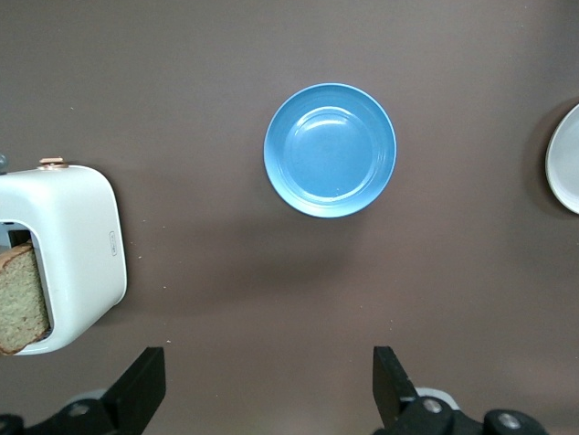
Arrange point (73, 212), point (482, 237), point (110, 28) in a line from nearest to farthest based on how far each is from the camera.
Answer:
point (73, 212) < point (110, 28) < point (482, 237)

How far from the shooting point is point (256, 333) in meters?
0.615

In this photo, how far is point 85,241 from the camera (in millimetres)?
463

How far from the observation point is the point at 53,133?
540mm

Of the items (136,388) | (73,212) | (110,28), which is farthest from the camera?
(110,28)

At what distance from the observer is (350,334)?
2.030 feet

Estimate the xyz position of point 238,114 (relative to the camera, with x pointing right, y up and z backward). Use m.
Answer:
(-0.077, 0.156, -0.540)

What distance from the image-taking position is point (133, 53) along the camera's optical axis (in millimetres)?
520

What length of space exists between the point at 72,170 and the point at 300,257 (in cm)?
36.3

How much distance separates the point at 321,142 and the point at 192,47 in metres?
0.234

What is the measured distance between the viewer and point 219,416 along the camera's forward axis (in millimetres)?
648

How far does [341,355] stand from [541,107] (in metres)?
0.521

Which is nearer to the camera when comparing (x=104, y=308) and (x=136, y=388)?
(x=136, y=388)

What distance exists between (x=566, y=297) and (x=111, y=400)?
74.3 centimetres

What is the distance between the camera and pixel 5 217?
403 millimetres

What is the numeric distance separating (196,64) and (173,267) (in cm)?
32.0

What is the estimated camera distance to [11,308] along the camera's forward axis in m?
0.387

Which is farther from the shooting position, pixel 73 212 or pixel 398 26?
pixel 398 26

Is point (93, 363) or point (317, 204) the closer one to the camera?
point (317, 204)

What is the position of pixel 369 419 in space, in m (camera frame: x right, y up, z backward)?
(0.150, -0.380, -0.655)

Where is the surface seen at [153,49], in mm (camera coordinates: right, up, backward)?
(-199, 246, -519)

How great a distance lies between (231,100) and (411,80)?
0.274 m

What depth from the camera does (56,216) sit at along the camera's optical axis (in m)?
0.416
